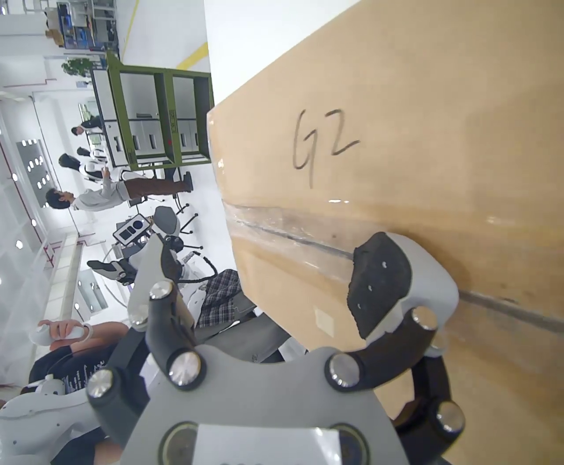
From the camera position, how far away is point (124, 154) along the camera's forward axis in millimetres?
1616

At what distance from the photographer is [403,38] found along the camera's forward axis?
6.8 centimetres

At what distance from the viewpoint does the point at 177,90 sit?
146.4cm

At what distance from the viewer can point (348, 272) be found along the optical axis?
0.411ft

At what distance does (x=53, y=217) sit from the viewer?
4.60 metres

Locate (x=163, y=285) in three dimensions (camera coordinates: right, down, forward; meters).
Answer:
(-0.045, 0.025, 0.087)

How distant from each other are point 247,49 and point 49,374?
40.68 inches

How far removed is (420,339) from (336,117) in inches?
3.81

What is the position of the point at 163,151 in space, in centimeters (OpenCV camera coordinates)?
(-91.5, -61.8, 174.3)

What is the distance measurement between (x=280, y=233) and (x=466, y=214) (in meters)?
0.12

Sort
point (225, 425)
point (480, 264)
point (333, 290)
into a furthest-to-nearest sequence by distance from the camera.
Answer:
point (333, 290)
point (480, 264)
point (225, 425)

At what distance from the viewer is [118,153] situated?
63.49 inches

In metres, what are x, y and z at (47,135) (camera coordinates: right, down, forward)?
(-4.779, -1.911, 4.155)

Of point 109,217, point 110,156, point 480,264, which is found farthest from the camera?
point 109,217

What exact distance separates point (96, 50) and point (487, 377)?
628.3 centimetres

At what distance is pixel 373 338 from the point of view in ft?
0.25

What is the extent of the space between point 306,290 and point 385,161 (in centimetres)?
11.4

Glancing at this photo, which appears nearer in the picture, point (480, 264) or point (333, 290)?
point (480, 264)

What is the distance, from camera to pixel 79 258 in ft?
15.65

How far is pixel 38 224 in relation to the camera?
14.540ft

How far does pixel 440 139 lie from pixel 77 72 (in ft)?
20.90

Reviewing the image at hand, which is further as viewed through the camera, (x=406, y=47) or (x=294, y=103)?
(x=294, y=103)

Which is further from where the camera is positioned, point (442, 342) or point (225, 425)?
point (442, 342)
